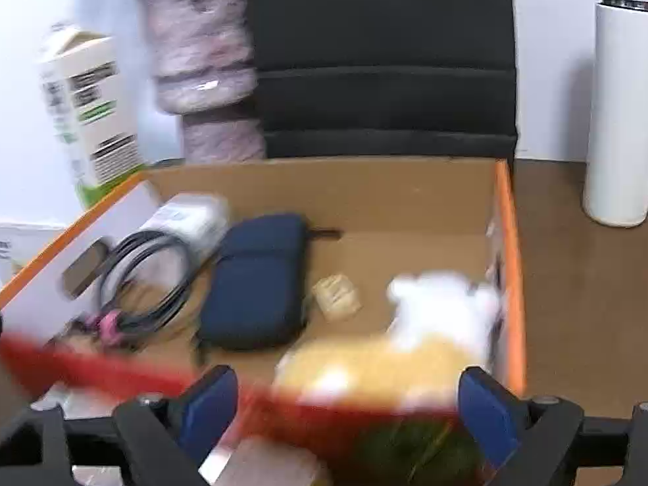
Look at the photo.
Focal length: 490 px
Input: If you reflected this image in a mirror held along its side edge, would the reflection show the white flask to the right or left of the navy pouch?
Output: left
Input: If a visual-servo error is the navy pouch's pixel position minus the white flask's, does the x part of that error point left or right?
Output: left
